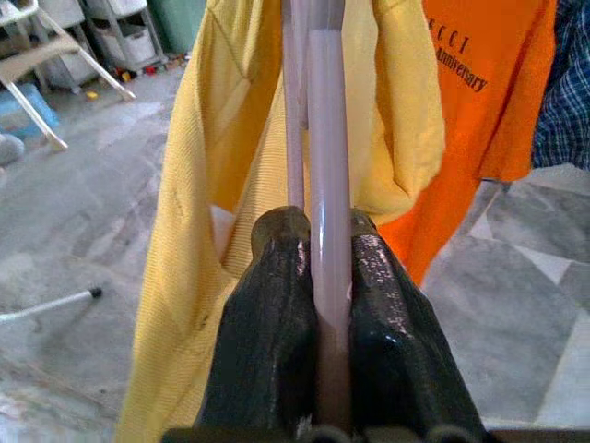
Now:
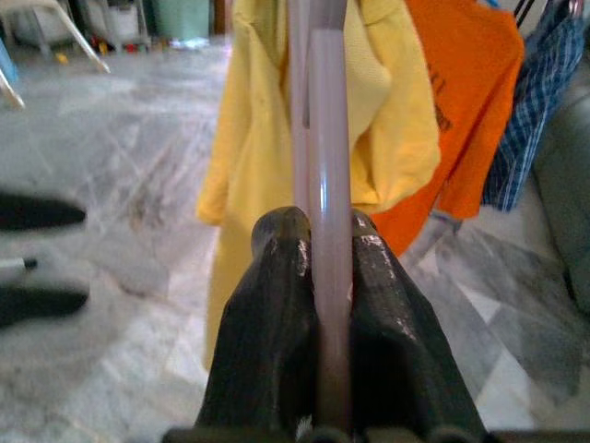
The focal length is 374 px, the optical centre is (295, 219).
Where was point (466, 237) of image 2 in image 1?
[521, 194]
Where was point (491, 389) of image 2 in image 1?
[572, 354]
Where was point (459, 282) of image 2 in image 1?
[518, 245]
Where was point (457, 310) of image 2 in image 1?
[521, 275]
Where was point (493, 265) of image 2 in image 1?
[555, 220]
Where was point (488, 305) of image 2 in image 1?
[555, 264]
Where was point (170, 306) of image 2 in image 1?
hidden
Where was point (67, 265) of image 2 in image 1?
[128, 289]
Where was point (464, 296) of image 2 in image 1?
[526, 259]
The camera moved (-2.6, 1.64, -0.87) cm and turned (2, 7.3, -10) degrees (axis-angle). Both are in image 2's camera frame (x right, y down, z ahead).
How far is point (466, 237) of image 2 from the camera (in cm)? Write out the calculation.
Same point in image 1: (521, 194)
Lens distortion: small
Corrected for the turn = (521, 194) rotated by (-2, -7.3, 10) degrees = (460, 241)
Shift in x = 460 - 466 = -6 px, too small to triangulate
Estimated depth ≈ 130.7 cm
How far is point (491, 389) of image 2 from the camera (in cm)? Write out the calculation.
Same point in image 1: (572, 354)
Lens distortion: small
Corrected for the turn = (572, 354) rotated by (-2, -7.3, 10) degrees = (482, 397)
Shift in x = 482 - 491 = -9 px, too small to triangulate
Estimated depth ≈ 90.5 cm
